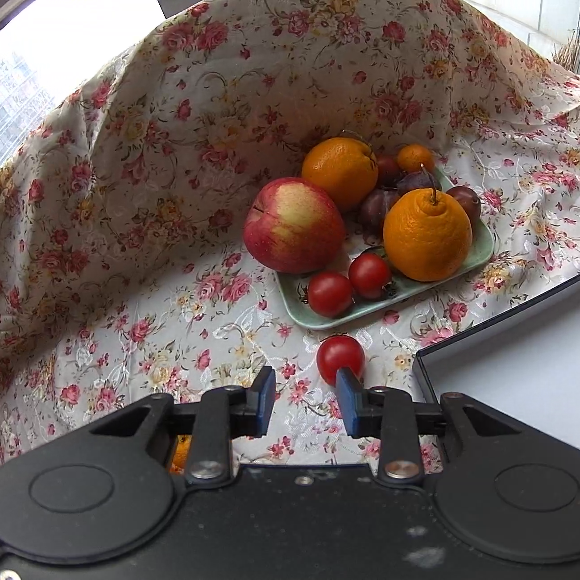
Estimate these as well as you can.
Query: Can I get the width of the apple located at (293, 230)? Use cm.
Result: Best guess: 7.7 cm.
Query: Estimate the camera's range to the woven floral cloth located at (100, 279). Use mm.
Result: Around 312 mm.
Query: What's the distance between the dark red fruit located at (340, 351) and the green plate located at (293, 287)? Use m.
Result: I get 0.079 m.
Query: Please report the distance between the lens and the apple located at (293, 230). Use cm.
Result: 22.5 cm.
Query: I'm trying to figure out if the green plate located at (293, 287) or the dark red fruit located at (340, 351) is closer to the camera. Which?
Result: The dark red fruit, it seems.
